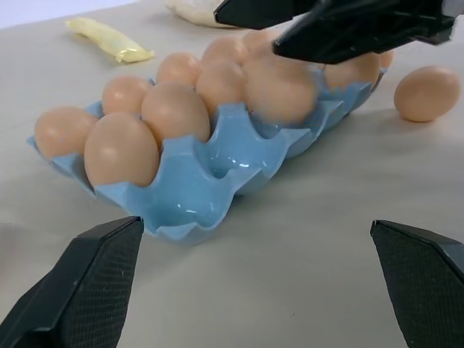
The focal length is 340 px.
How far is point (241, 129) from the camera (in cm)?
19.1
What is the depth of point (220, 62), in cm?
21.2
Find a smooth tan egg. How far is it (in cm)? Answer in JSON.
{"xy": [63, 129], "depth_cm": 19.6}
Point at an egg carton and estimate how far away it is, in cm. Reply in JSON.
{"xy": [185, 203], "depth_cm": 17.8}
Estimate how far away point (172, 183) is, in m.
0.177
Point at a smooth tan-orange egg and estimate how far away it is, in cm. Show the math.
Pixel: (174, 111)
Edge pixels: (142, 117), (206, 109)
Size in the image = sqrt((206 - 142)^2 + (117 - 109)^2) = 64 px
Actual size ≈ 3.8 cm
Depth = focal length * actual size / size in the image = 340 * 3.8 / 64 = 20.2 cm
